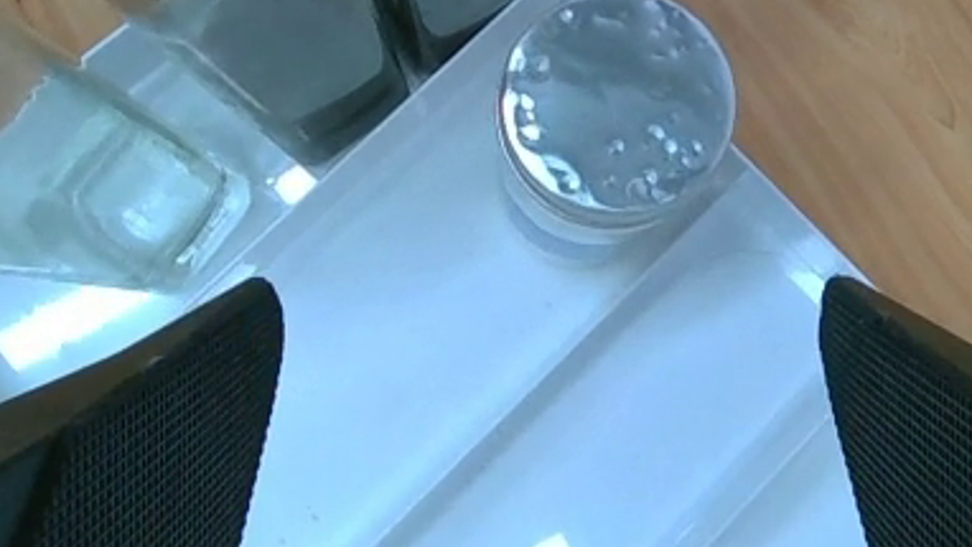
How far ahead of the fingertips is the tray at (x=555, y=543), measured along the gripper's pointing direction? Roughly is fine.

approx. 5 centimeters

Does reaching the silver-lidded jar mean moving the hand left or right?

right

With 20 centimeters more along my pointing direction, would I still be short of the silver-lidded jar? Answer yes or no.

no

